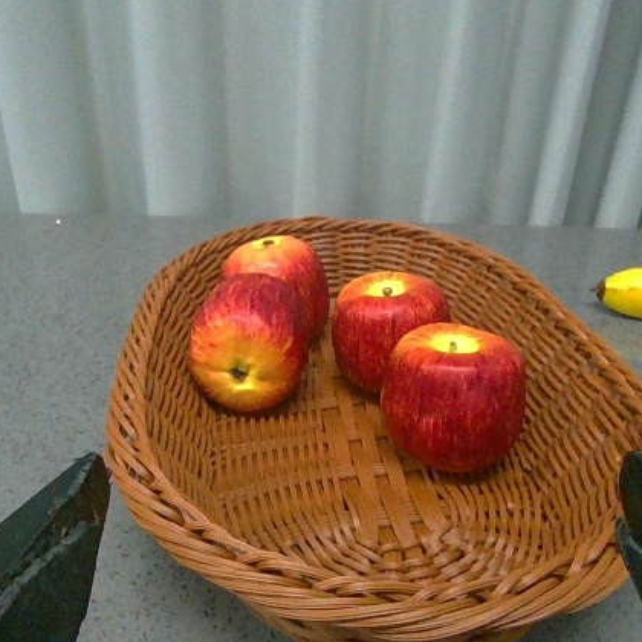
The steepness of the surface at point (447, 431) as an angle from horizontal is 82°.
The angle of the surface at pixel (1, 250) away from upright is 90°.
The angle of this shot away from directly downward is 62°.
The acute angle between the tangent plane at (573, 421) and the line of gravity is 30°.
